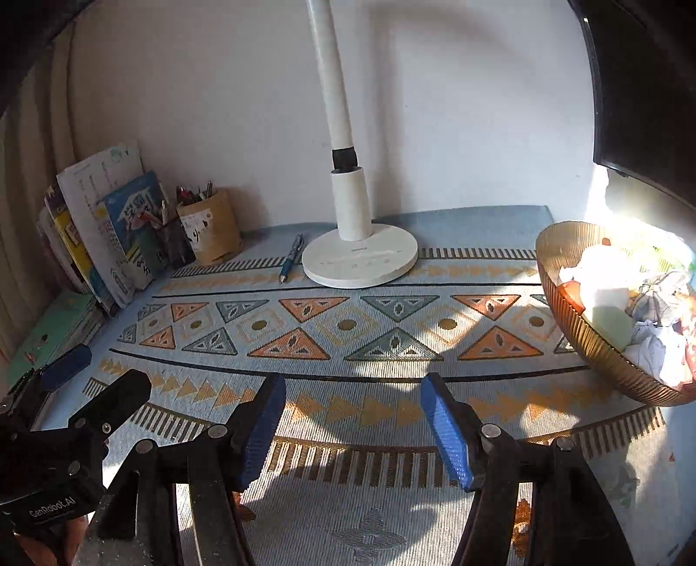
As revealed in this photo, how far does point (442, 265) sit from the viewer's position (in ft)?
1.07

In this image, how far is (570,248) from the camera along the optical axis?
0.25 meters

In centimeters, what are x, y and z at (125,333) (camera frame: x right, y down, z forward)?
(-36.6, 3.9, 32.0)

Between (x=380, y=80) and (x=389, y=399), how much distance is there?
40.5cm

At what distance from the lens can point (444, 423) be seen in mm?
84

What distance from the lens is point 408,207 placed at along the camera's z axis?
41.1 centimetres

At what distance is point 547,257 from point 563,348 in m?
0.10

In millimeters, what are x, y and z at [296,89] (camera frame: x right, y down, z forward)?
(-82, -332, 300)

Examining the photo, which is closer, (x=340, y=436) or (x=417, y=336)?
(x=340, y=436)

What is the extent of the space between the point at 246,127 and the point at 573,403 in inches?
21.87

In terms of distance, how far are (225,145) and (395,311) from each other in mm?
403

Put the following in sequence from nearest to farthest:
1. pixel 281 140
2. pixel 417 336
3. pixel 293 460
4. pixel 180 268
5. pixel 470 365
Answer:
1. pixel 293 460
2. pixel 470 365
3. pixel 417 336
4. pixel 281 140
5. pixel 180 268

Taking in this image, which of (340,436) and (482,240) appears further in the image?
(482,240)

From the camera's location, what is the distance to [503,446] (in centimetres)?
6.3

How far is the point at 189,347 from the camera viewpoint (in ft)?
0.91

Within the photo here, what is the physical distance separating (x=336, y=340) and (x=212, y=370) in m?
0.13

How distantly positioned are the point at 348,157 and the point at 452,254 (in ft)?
0.62

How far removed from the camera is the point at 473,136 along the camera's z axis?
311 mm

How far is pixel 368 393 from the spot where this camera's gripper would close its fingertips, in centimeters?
8.4

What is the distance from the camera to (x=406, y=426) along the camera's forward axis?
7.05 inches

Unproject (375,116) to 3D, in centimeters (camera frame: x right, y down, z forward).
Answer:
(3.5, -28.2, 32.0)

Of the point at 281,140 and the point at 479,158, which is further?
the point at 281,140

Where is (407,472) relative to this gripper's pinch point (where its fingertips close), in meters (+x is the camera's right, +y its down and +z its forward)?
(0.037, 0.072, 0.023)

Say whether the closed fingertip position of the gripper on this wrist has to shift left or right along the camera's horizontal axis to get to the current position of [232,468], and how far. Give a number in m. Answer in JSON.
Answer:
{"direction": "left", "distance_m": 0.034}

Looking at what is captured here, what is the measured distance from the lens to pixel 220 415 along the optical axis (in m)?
0.20

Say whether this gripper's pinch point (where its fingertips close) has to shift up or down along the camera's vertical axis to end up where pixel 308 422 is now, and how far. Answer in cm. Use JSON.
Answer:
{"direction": "down", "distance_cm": 5.1}

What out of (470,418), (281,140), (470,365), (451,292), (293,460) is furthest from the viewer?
(281,140)
